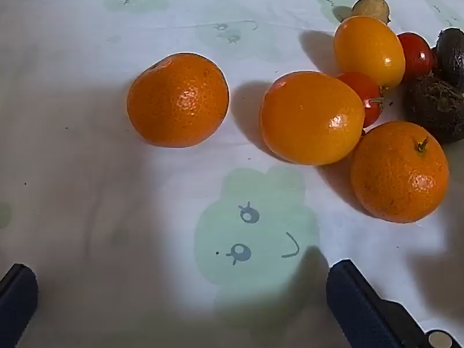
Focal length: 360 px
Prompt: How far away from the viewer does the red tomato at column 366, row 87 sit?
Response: About 13.7cm

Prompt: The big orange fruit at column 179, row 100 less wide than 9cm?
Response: Yes

